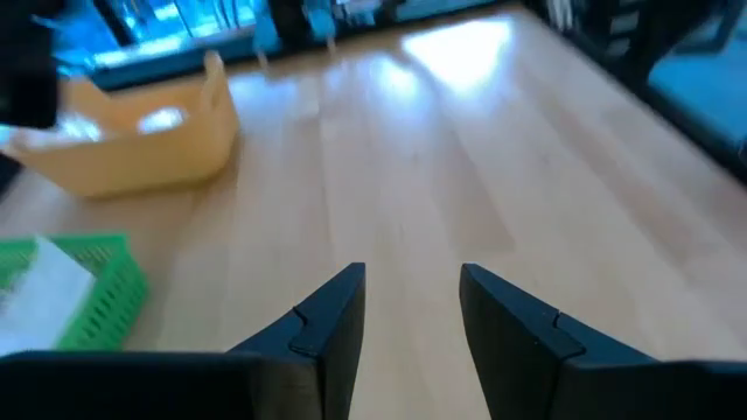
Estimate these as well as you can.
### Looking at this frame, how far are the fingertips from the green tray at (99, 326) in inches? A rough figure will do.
10

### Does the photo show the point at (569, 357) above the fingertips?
no

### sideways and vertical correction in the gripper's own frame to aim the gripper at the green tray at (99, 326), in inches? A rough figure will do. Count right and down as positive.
-8, 4

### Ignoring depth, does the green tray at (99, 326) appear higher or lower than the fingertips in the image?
lower

